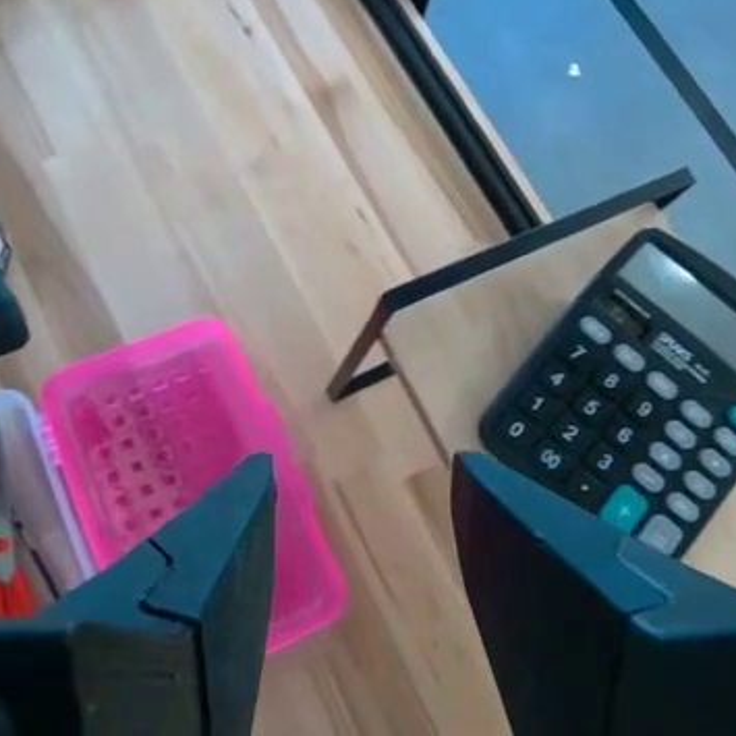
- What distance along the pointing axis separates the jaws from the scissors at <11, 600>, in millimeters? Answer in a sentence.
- Projected onto the approach axis, the distance from the fingertips to the scissors at <11, 600> comes to 235 millimeters.
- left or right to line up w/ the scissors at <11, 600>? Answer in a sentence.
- From the hand's current position, the scissors at <11, 600> is to the left.
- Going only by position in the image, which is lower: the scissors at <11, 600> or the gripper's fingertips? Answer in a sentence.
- The scissors at <11, 600> is lower in the image.
